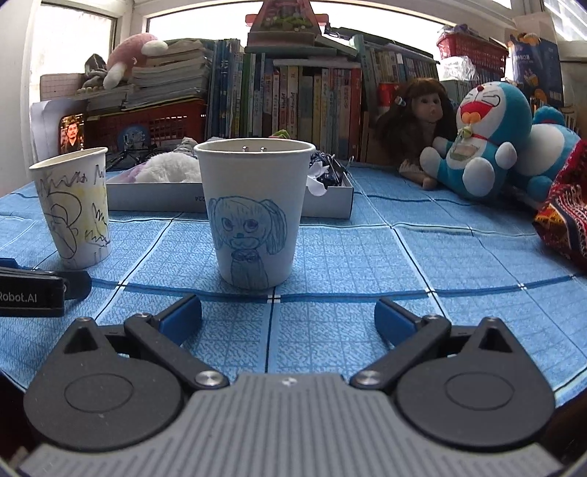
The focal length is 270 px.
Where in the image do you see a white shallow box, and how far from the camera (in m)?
(160, 197), 0.278 m

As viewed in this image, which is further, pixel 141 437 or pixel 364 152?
pixel 364 152

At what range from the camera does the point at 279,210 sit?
15.4 cm

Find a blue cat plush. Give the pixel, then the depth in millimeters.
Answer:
(484, 147), 347 millimeters

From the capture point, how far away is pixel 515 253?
23.2 centimetres

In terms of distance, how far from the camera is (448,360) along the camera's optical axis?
0.056 meters

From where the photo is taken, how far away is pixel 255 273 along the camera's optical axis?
0.173 metres

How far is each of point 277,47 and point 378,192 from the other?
43.0 centimetres

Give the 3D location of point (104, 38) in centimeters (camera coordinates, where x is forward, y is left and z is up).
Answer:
(55.1, 60.8, 64.1)

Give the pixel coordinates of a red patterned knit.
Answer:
(564, 221)

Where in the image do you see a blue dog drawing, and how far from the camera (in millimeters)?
[255,212], 150 millimeters

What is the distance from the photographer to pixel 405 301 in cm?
16.8

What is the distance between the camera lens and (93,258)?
0.186 meters

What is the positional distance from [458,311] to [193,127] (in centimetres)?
60.7

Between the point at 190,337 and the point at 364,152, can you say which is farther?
the point at 364,152

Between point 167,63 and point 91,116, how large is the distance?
242mm

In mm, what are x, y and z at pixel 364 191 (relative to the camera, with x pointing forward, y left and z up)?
(383, -105, 64)

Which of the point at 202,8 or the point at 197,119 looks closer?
the point at 197,119

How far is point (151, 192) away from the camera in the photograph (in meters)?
0.275

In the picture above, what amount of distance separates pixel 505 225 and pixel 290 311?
1.110 feet

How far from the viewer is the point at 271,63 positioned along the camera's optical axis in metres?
0.544

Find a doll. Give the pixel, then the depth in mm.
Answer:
(414,117), 485 mm
